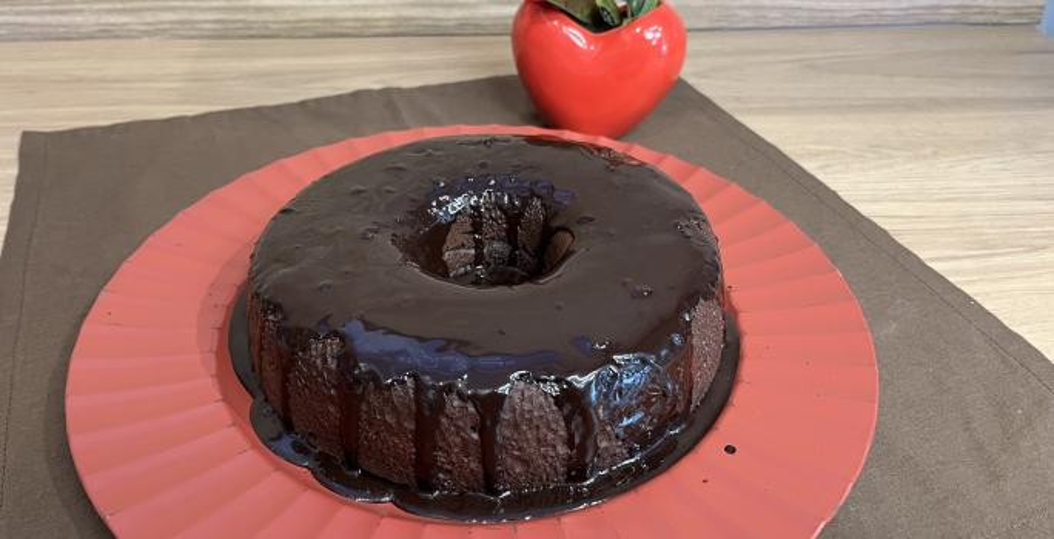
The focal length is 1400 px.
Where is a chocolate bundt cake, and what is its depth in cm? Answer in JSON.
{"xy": [484, 311], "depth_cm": 58.2}
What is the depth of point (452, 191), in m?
0.68
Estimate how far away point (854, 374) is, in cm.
60.1
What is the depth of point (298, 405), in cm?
59.7
